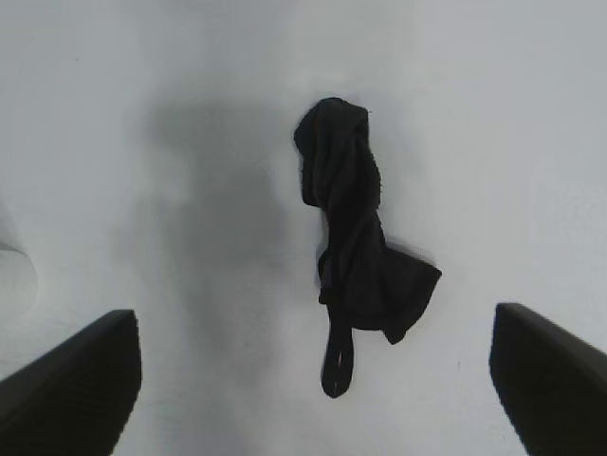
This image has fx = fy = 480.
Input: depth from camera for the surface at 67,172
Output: About 347 mm
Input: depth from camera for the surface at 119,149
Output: About 337 mm
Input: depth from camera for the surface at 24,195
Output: About 356 mm
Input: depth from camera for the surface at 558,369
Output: About 94 mm
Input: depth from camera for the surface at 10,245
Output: About 355 mm
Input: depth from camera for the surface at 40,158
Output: About 356 mm
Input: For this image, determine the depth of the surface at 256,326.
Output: About 294 mm
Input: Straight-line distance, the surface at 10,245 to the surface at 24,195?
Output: About 38 mm
